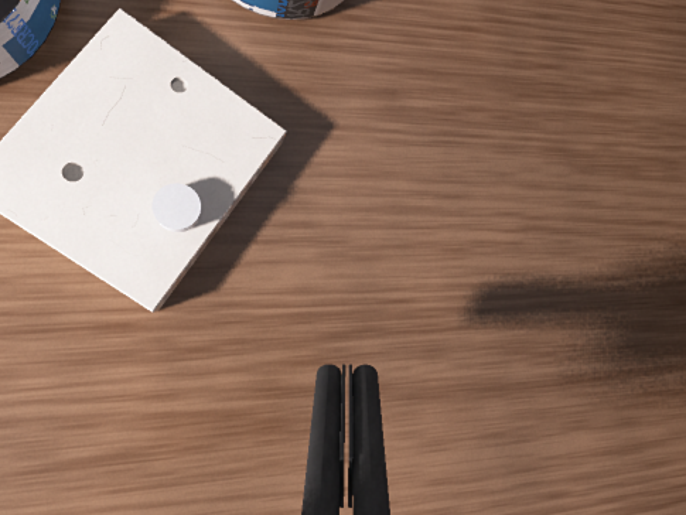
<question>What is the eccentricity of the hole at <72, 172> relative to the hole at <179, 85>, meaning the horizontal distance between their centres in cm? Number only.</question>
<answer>5</answer>
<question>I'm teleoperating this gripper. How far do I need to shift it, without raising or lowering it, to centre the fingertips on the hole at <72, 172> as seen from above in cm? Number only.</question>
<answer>11</answer>
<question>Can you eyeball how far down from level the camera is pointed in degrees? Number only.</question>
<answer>76</answer>
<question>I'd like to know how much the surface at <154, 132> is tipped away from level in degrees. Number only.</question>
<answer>0</answer>
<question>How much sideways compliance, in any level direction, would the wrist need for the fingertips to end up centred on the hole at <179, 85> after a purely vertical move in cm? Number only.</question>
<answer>12</answer>
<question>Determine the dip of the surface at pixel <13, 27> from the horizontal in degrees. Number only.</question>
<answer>90</answer>
